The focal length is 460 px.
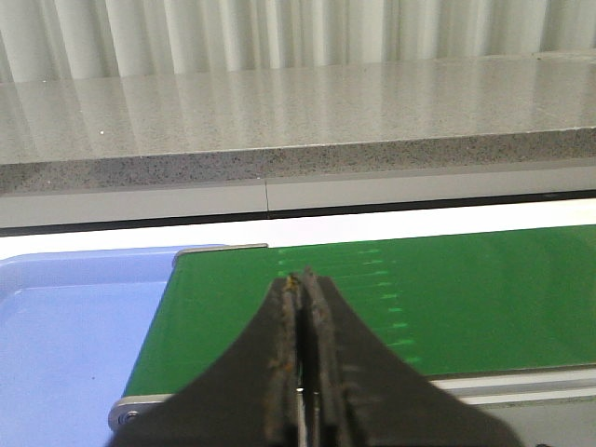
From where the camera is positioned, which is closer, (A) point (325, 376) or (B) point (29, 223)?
(A) point (325, 376)

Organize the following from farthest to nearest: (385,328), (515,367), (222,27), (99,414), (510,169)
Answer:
(222,27)
(510,169)
(99,414)
(385,328)
(515,367)

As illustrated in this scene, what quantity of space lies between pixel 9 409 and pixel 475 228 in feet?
1.540

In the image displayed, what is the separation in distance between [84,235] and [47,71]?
25.24 inches

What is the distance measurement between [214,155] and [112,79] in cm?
60.5

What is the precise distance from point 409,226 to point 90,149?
40.5 centimetres

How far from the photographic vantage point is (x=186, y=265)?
0.365 m

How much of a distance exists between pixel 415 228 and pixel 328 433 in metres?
0.485

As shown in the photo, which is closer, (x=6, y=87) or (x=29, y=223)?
(x=29, y=223)

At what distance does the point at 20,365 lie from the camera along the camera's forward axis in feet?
1.211

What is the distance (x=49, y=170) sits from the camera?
548 mm

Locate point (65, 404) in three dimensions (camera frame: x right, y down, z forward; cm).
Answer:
(-16.7, 14.5, 33.0)

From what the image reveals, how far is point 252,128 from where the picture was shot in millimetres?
624

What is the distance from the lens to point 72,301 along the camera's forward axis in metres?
0.442

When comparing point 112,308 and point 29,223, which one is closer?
point 112,308

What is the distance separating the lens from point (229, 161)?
1.806ft

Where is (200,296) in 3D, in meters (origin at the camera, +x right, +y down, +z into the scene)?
(-0.071, 0.067, 0.329)

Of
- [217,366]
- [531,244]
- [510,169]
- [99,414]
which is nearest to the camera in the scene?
[217,366]

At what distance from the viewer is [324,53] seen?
3.397ft

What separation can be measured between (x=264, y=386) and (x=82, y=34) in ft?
3.671

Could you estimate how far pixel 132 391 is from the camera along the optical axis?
0.253m

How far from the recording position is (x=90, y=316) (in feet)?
1.377

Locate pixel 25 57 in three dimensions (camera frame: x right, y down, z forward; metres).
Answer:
(-0.602, -0.321, 1.015)
